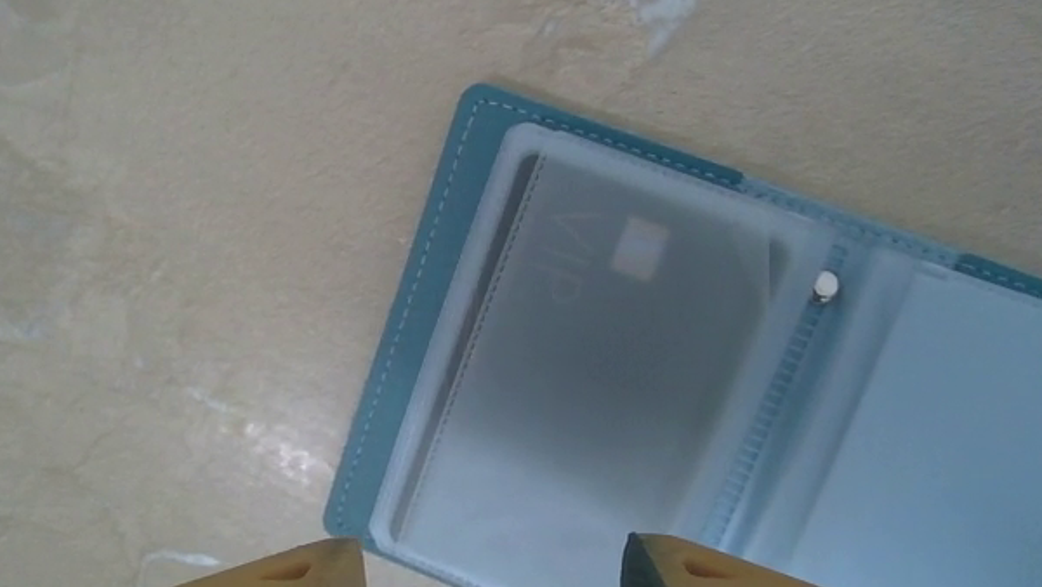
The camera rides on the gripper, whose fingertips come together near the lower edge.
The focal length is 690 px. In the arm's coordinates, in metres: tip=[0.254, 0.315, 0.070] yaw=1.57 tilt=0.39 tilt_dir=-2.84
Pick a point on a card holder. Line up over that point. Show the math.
Card holder: at (931, 431)
Where the gripper would land: (528, 462)
Offset right in the image ≈ 0.079 m
Offset up in the image ≈ 0.009 m
Image right, in the arm's axes = (cos(yaw), sin(yaw)) = (cos(1.57), sin(1.57)) = (0.001, 1.000)
Image up, in the arm's axes = (-sin(yaw), cos(yaw)) = (-1.000, 0.001)
Move = offset right × image right + offset up × image up = 0.079 × (0.001, 1.000) + 0.009 × (-1.000, 0.001) = (-0.009, 0.079) m
New position = tip + move = (0.254, 0.315) + (-0.009, 0.079) = (0.245, 0.394) m
Length of the move = √((-0.009)² + 0.079²) = 0.080 m
Already lined up (within 0.02 m)? 0.080 ≥ 0.02, so no
